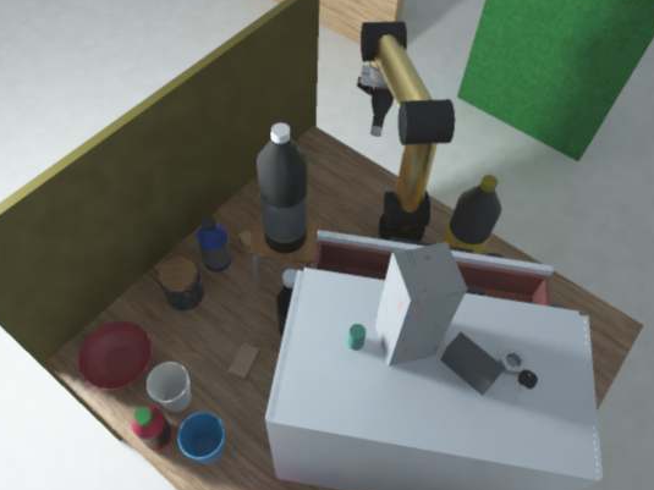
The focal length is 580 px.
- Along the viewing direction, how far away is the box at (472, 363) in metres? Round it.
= 0.78
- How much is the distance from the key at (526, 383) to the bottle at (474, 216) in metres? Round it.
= 0.41
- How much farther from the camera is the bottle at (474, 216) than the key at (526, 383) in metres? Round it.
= 0.33
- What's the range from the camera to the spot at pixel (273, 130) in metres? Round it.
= 0.94
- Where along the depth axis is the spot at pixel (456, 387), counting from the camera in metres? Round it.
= 0.82
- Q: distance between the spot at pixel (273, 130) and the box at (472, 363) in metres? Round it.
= 0.47
